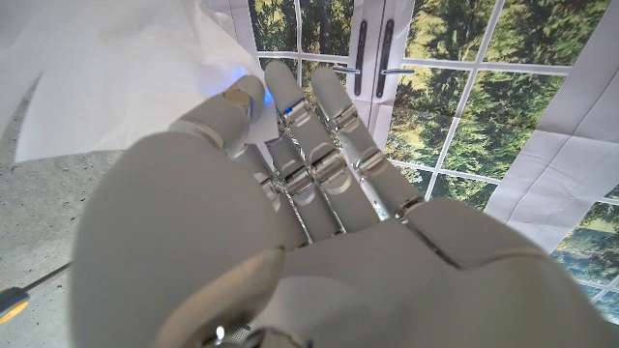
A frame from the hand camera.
Input: how far away is the surface at (263, 127) from the surface at (550, 81)
Output: 0.470 meters
Input: What distance separates the surface at (550, 81) from the camera?
Output: 0.333 meters
Input: How distant is the surface at (256, 52) from the surface at (414, 78)?
Output: 0.361 meters
Input: Tell me how far into the scene the surface at (414, 78) sits, measured from the camera.
Output: 0.406 meters
Input: please estimate depth for the surface at (256, 52)
Output: 0.524 meters
Input: Give me the depth of the surface at (263, 127).
Output: 0.118 meters
